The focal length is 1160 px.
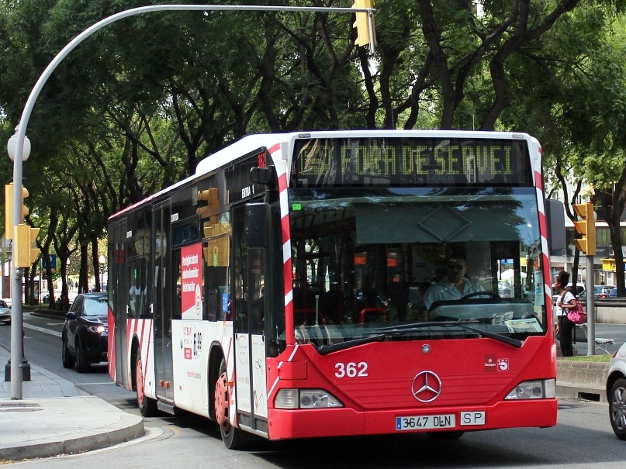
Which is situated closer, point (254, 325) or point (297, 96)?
point (254, 325)

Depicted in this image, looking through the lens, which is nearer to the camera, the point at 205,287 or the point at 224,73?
the point at 205,287

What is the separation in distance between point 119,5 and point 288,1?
12.7 ft

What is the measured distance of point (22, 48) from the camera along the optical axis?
30454 millimetres

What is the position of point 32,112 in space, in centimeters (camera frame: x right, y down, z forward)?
(-706, -309, 2961)

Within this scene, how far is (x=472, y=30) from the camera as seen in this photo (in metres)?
23.6

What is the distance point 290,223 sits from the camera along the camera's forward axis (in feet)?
31.8

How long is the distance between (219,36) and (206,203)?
12.7 m

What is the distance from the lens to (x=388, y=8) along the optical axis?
23.2 meters

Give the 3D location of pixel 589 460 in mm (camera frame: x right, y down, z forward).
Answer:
(2490, 2036, 10437)

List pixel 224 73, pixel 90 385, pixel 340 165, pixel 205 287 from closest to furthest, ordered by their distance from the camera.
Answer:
1. pixel 340 165
2. pixel 205 287
3. pixel 90 385
4. pixel 224 73

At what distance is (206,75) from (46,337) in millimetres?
20513

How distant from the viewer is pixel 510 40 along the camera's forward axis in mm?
21214

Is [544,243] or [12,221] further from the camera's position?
[12,221]

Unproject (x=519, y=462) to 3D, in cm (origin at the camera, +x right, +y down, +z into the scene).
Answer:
(185, 205, 1040)

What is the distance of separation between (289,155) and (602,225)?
236 ft

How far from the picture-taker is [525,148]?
1041 centimetres

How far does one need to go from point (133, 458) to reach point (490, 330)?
3.99 metres

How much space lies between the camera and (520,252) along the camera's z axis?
1009 centimetres

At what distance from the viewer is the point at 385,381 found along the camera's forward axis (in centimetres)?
972

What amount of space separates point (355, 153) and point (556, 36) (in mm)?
16196

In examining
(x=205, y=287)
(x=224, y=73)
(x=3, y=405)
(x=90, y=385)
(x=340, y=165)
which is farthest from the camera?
(x=224, y=73)

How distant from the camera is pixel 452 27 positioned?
78.6 ft
